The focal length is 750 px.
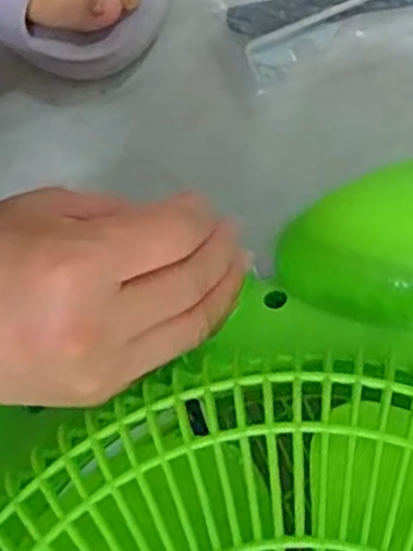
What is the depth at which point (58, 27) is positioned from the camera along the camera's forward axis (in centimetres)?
42.3

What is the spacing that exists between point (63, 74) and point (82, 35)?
0.026 m

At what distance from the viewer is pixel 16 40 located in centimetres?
42.3

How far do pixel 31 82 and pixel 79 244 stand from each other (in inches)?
9.84

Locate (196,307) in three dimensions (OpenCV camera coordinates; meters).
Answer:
(-0.003, 0.010, 0.255)

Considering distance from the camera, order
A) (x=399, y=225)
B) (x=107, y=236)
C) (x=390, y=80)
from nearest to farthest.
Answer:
1. (x=107, y=236)
2. (x=399, y=225)
3. (x=390, y=80)

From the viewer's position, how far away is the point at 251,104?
41.9cm

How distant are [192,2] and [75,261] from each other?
10.66 inches

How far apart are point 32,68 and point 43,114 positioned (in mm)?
29

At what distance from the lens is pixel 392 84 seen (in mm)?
412

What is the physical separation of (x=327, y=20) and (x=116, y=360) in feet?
0.863

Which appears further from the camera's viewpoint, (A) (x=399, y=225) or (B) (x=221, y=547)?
(A) (x=399, y=225)

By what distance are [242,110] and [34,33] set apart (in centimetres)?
12.6

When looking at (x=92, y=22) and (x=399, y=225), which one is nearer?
(x=399, y=225)

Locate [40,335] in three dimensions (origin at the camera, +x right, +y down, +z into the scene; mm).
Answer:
(-47, 17, 224)

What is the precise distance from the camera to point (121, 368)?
0.240 meters

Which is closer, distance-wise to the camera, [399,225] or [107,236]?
[107,236]

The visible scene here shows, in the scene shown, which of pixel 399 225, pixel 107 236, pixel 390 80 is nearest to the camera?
pixel 107 236

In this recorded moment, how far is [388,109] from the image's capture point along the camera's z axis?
411mm

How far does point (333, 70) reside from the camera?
0.415m

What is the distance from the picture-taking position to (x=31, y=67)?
439mm

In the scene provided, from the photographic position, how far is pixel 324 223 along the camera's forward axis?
30.2 cm

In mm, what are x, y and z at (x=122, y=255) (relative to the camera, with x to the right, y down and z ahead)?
(-24, -6, 225)
